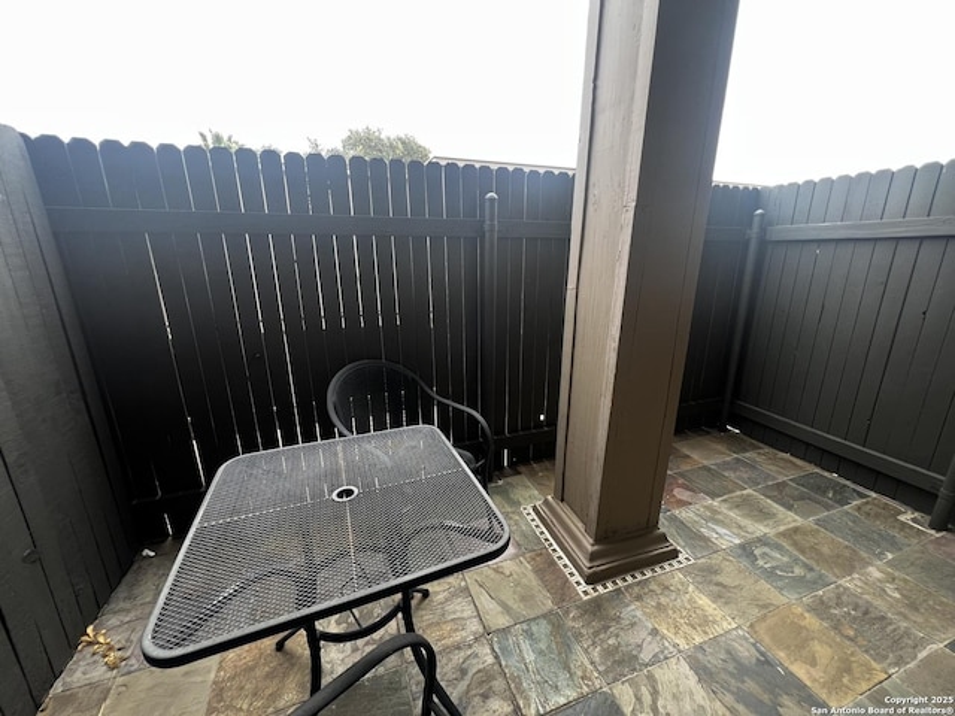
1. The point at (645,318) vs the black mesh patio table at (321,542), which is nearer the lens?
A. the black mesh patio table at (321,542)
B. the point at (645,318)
A
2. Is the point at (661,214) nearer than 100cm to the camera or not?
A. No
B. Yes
A
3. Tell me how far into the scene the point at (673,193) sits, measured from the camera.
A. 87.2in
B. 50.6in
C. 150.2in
B
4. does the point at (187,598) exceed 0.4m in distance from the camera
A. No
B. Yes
B
